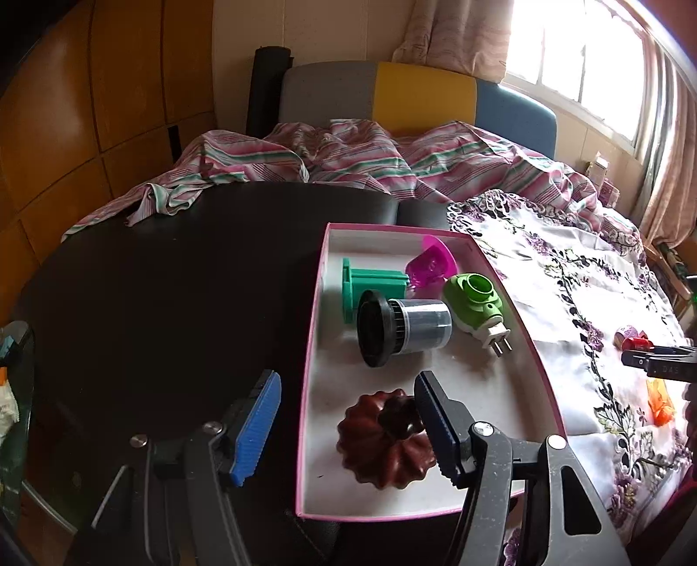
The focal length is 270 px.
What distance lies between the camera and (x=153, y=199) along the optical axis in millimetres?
415

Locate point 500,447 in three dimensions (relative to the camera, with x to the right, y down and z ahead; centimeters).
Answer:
(4.6, 4.3, 6.2)

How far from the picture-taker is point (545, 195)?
1.602 feet

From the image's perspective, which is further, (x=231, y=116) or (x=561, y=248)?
(x=231, y=116)

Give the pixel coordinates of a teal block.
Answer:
(370,285)

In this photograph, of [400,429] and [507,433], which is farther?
[507,433]

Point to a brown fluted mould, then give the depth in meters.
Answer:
(384, 444), 0.132 meters

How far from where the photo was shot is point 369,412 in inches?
5.81

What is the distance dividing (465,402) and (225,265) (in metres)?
0.30

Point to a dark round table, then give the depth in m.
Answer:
(153,314), 0.249 m

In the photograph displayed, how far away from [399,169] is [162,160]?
992 millimetres

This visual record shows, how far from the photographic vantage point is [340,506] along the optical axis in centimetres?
13.4

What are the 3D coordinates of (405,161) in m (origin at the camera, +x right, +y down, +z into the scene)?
(0.166, -0.399, 0.659)

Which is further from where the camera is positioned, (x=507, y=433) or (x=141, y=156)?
(x=141, y=156)

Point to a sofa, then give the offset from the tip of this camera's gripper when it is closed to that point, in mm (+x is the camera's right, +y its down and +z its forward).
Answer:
[414,100], offset (245, -767, 601)

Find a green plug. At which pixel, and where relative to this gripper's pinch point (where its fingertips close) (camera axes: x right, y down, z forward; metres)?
(475, 303), offset (0.115, -0.036, 0.087)

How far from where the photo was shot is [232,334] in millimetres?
238

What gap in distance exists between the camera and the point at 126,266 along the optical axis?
312 mm

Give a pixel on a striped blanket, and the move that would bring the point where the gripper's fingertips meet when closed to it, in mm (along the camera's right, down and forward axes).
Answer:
(349, 161), offset (8, -399, 484)

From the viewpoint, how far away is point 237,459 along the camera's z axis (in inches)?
2.56

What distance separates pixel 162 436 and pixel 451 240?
0.38 meters

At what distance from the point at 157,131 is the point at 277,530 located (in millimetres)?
1303

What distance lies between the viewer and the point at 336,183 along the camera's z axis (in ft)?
1.84
